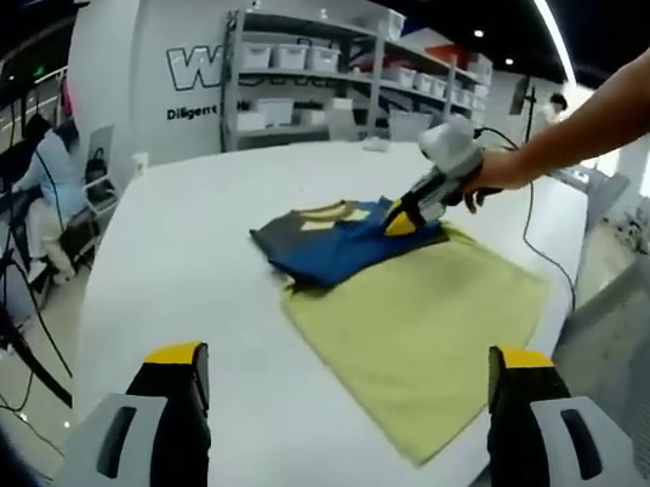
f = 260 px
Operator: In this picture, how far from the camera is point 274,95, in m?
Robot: 2.433 meters
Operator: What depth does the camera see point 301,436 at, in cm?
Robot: 16.2 centimeters
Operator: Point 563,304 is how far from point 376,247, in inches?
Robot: 13.2 inches
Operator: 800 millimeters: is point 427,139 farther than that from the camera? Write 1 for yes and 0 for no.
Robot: 0
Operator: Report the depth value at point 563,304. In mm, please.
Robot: 269 millimeters
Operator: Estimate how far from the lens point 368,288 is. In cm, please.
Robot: 32.2 centimeters
